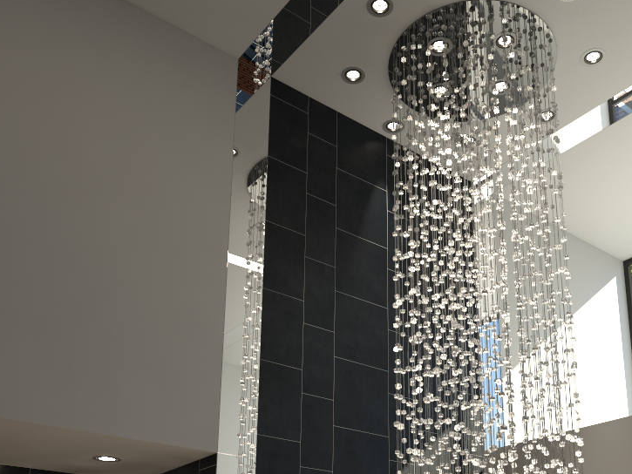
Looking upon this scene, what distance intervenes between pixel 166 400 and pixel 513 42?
372cm

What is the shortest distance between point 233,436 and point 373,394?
1360mm

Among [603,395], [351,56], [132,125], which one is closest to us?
[132,125]

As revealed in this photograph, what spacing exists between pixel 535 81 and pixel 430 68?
79 cm

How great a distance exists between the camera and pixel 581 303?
8.15 meters

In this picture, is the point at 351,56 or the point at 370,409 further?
the point at 351,56

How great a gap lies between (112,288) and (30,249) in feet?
1.72

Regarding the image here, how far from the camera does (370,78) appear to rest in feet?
21.5

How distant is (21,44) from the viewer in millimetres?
5322

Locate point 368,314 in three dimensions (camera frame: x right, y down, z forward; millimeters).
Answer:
(424, 619, 6193)

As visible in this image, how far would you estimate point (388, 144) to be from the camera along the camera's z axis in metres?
7.15

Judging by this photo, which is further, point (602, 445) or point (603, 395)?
point (603, 395)

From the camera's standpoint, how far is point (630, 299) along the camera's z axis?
8719 millimetres

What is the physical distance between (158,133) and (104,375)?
1.84m

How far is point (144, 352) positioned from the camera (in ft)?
16.1

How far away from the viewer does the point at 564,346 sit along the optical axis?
7.68 m

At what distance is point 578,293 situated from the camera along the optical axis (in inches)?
322

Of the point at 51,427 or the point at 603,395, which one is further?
the point at 603,395

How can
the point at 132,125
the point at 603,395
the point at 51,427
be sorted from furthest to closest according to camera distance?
the point at 603,395 → the point at 132,125 → the point at 51,427

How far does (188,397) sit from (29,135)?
1871 mm

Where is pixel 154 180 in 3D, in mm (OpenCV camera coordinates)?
(-1095, -353, 5490)

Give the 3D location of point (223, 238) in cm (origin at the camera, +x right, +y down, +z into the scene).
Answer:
(-66, 2, 564)

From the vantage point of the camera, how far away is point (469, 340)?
5.88 m
